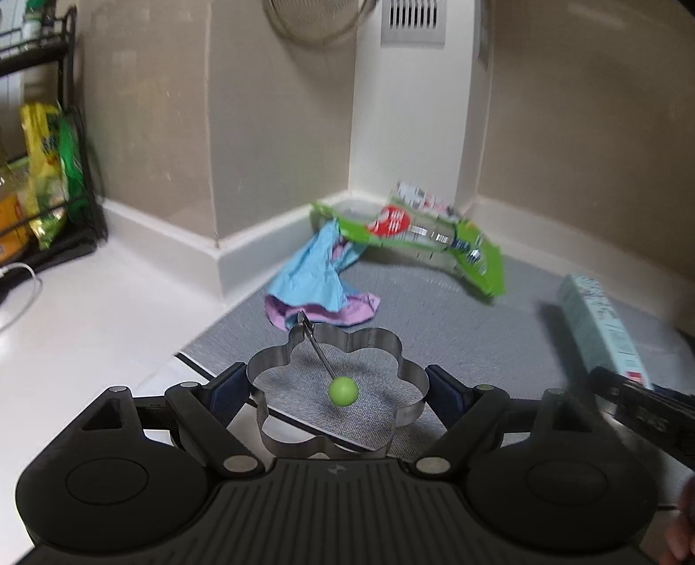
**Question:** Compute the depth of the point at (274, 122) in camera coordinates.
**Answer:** roughly 288mm

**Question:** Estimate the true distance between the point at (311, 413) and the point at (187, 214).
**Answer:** roughly 222mm

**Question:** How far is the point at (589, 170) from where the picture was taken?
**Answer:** roughly 375mm

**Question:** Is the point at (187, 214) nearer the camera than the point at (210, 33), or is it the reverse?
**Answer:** the point at (210, 33)

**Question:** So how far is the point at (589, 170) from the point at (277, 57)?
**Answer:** roughly 450mm

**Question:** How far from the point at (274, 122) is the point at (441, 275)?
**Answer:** roughly 235mm

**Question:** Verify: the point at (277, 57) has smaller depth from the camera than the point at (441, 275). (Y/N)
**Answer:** Y

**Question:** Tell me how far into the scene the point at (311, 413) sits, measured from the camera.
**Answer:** roughly 196mm

